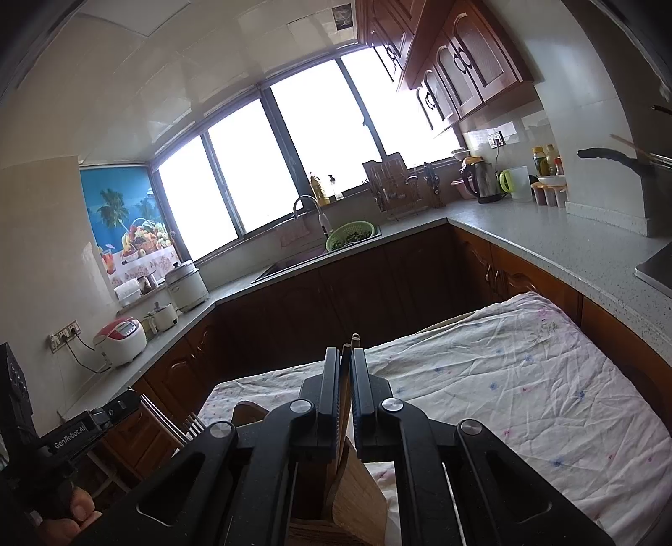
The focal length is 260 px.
Identify whichever of the spot at pixel column 489, row 216 and the spot at pixel column 414, row 216 lies farther from the camera. Answer: spot at pixel column 414, row 216
Identify whichever of the spot at pixel column 266, row 334 and the spot at pixel column 248, row 242 lies farther from the camera. Answer: spot at pixel column 248, row 242
Identify whichever of the spot at pixel column 317, row 445 and the spot at pixel column 450, row 122 lies farther from the camera. Answer: spot at pixel column 450, row 122
